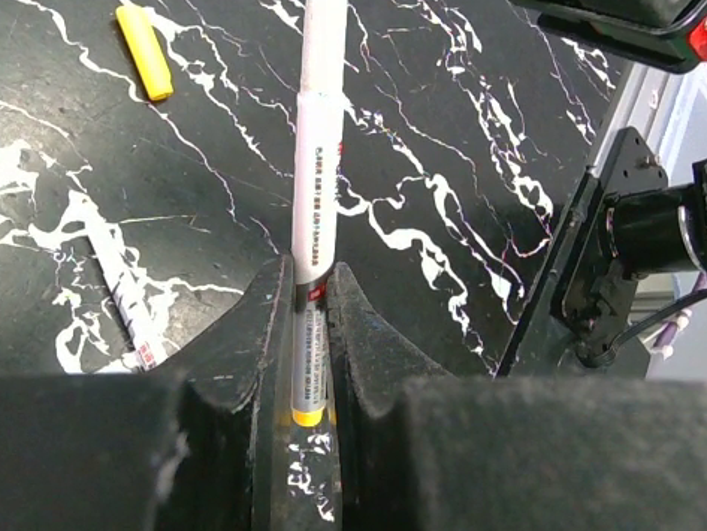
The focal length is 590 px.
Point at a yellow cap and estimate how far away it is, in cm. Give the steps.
Location: (133, 18)
Edges: (128, 5), (164, 98)
Size in the image = sqrt((164 - 128)^2 + (98 - 5)^2) = 100 px
Actual size: about 4.4 cm
Depth = focal length * actual size / size in the image = 590 * 4.4 / 100 = 26.0 cm
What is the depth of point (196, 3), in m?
0.287
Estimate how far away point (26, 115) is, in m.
0.234
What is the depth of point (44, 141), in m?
0.237
